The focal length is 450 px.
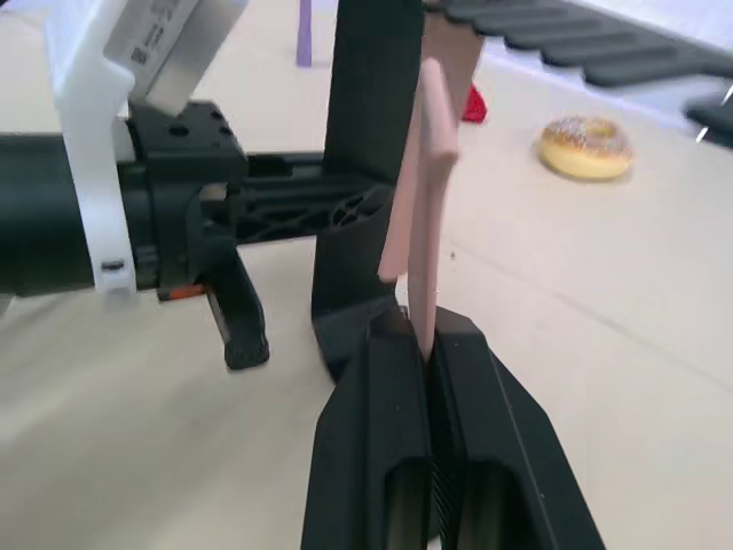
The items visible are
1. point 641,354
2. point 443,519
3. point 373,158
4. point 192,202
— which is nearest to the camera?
point 443,519

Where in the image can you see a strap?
(426,206)

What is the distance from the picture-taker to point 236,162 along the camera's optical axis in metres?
0.130

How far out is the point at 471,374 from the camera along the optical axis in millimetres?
68

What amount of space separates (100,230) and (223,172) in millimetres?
36

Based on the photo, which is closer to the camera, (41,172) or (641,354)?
(41,172)

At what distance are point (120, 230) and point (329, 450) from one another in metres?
0.085

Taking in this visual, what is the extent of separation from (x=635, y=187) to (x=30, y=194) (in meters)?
0.442

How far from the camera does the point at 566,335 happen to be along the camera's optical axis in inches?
10.19

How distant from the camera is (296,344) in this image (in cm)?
23.0

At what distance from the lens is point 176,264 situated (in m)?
0.130

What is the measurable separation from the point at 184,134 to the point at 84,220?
0.129 ft

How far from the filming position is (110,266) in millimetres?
118

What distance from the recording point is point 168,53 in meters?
0.096

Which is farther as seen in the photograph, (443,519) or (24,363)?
(24,363)

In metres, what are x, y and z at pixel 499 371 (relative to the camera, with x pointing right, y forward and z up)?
(0.021, 0.070, -0.016)

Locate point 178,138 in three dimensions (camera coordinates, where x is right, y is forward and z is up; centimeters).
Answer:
(-5.3, 12.7, 3.7)

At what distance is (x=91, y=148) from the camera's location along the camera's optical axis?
3.93 inches
